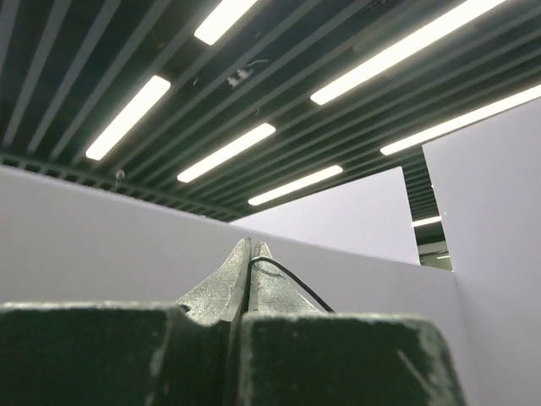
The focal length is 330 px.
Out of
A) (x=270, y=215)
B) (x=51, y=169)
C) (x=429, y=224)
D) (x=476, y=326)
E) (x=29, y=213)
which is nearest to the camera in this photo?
(x=29, y=213)

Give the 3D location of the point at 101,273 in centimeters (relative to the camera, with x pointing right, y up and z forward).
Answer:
(-10.5, -4.3, 20.6)

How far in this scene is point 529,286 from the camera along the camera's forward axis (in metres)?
0.606

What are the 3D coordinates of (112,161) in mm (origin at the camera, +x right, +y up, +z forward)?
(-1165, 320, 2438)

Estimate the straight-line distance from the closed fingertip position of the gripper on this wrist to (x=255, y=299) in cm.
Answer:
6.9

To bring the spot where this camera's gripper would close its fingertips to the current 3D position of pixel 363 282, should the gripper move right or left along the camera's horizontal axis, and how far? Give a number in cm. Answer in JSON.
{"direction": "right", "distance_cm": 14.3}

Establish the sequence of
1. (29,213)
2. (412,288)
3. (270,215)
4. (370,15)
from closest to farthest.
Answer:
(29,213) < (412,288) < (270,215) < (370,15)

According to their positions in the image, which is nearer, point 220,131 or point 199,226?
point 199,226

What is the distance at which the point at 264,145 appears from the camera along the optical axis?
2.380 meters

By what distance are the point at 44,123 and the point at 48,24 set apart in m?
0.769

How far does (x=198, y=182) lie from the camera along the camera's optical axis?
274.9cm

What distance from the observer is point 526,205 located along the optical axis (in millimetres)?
627

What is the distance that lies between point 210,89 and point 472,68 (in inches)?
53.26

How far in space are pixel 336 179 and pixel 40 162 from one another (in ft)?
7.173

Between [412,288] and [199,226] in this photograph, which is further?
[412,288]

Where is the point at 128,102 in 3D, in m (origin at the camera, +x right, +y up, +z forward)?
(-0.759, 0.553, 1.778)

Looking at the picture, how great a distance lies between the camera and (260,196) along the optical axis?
2.983 metres

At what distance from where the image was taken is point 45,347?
3.1 cm

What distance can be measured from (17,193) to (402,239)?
811mm

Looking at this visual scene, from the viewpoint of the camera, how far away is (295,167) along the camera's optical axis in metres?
2.677

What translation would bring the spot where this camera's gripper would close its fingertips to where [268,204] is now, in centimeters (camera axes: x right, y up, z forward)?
(-0.3, 2.6, 302.1)

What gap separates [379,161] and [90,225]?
2501 mm

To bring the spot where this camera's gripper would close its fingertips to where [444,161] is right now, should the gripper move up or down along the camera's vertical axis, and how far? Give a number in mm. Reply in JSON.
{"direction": "up", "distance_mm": 116}

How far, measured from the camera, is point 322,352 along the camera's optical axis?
3.1 centimetres

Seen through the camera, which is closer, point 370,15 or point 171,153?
point 370,15

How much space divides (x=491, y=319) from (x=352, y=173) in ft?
6.983

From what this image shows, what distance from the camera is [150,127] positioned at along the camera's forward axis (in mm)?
2105
